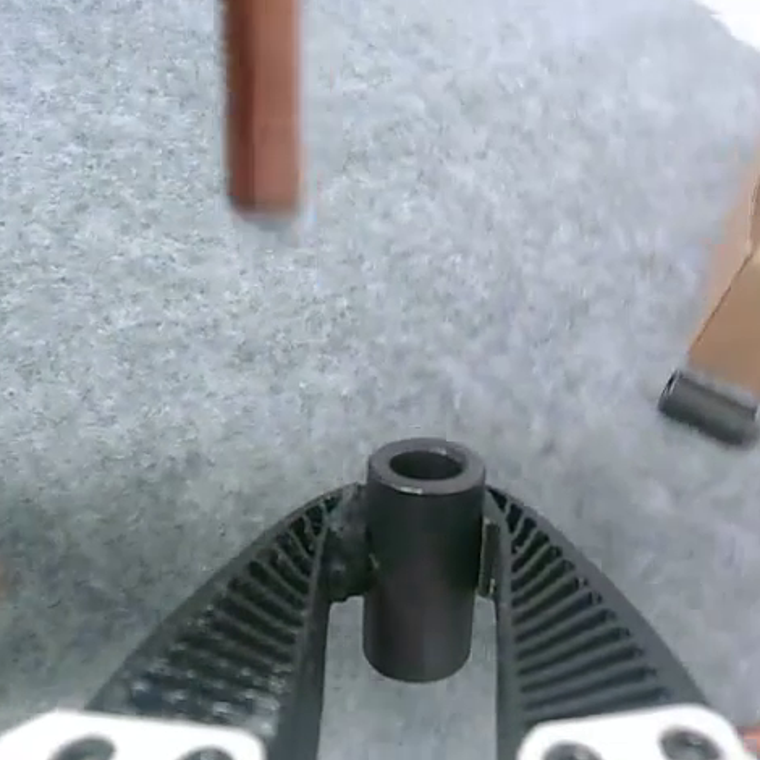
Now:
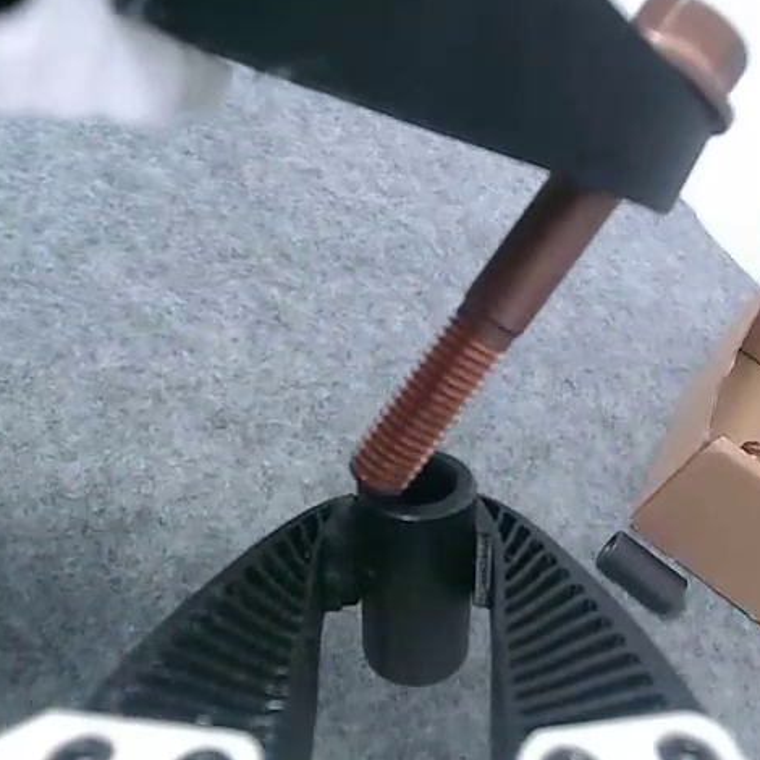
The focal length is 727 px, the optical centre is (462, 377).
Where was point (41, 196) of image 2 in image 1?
[22, 176]
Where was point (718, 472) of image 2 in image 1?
out of view
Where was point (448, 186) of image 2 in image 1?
[431, 51]
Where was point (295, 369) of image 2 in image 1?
[309, 285]
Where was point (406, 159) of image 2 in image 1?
[379, 34]
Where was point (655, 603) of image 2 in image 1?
[728, 435]
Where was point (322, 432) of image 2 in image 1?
[349, 341]
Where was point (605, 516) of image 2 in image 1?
[659, 358]
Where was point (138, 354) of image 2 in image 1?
[152, 308]
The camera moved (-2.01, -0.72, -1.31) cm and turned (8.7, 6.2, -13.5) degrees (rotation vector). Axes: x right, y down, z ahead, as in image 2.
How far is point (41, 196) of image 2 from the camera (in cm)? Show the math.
Same point in image 1: (22, 176)
Lens distortion: small
Corrected for the turn = (22, 176) rotated by (-8.7, -6.2, 13.5) degrees = (-21, 172)
Parallax in x = -21 - 41 = -62 px
Pixels from centre = -21 - 462 = -483 px
Depth = (focal length * move right - pixels from centre * move ahead) / parallax = (727 * (-2.01) - (-483) * (-1.31)) / (-62) = (-1461.27 - 632.73) / (-62) = -2094 / (-62) = 33.8 cm
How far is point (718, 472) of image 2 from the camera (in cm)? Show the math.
Same point in image 1: out of view, so can't triangulate
Estimated depth ≈ 29.3 cm
